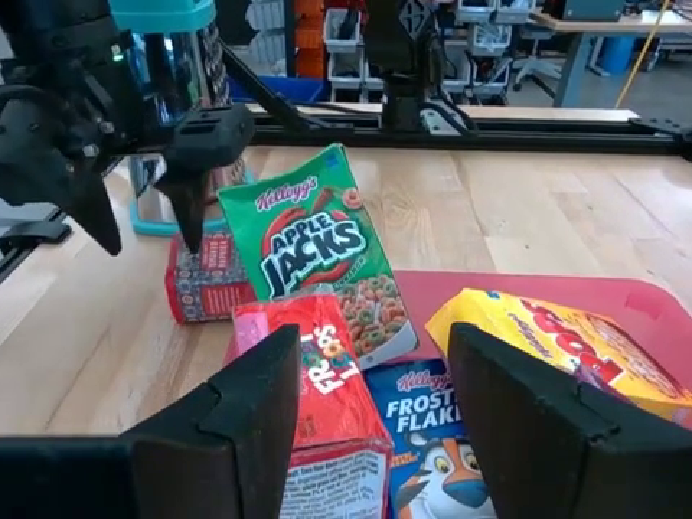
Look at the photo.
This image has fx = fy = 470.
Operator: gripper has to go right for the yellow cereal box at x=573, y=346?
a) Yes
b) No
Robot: a) Yes
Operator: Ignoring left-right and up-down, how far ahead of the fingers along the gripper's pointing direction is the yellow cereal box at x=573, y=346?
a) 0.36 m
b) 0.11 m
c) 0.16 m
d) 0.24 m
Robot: b) 0.11 m
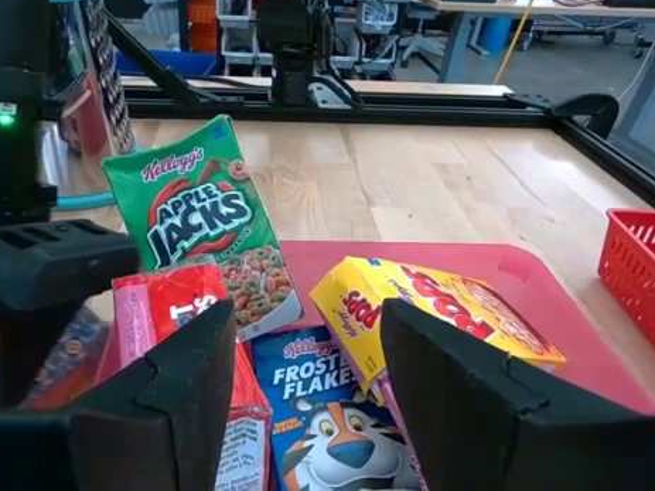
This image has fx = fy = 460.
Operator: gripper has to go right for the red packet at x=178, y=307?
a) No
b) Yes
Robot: a) No
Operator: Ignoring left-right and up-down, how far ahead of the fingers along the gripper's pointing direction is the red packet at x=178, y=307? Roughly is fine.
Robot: 0.05 m
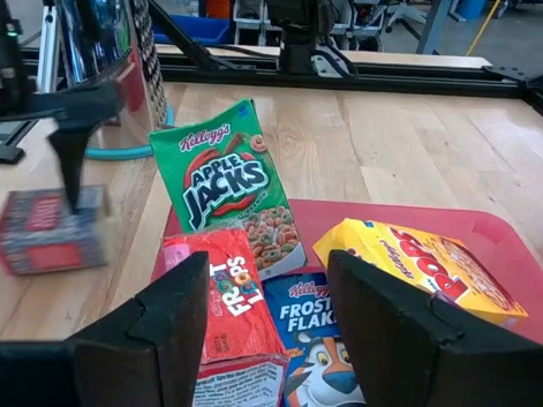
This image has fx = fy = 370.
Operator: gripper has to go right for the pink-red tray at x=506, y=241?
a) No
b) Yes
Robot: b) Yes
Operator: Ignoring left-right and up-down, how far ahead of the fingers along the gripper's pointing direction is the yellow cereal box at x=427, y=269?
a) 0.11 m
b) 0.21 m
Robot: a) 0.11 m
